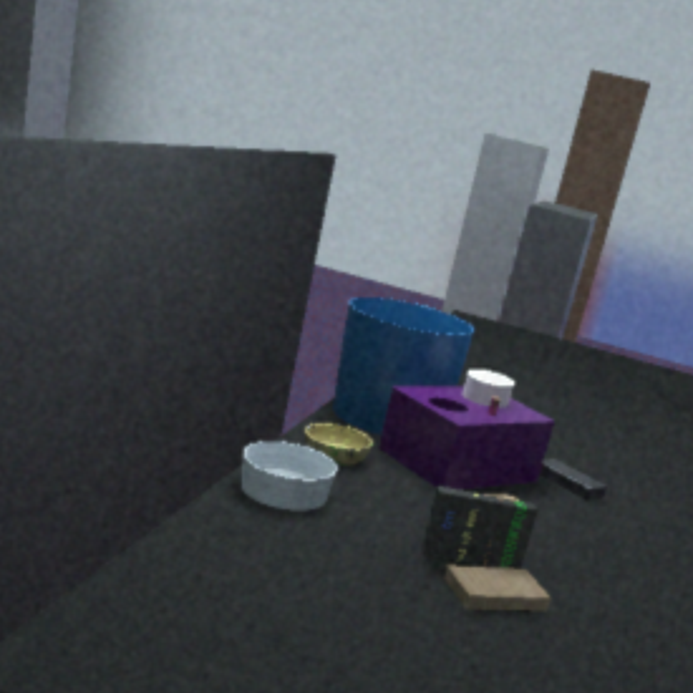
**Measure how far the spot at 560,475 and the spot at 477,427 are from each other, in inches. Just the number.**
6.1

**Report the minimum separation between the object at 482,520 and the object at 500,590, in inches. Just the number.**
0.7

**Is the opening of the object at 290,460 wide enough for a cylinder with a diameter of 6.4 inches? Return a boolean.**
False

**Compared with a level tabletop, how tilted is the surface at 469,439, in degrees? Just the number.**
89

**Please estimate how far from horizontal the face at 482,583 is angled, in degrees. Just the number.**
1

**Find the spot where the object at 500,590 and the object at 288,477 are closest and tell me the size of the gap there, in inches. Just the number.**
5.8

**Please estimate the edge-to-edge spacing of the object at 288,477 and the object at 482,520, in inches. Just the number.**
4.1

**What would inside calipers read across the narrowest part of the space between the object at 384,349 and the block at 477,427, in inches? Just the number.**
0.5

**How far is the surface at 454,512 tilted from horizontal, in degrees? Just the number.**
90

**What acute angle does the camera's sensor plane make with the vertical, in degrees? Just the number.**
14

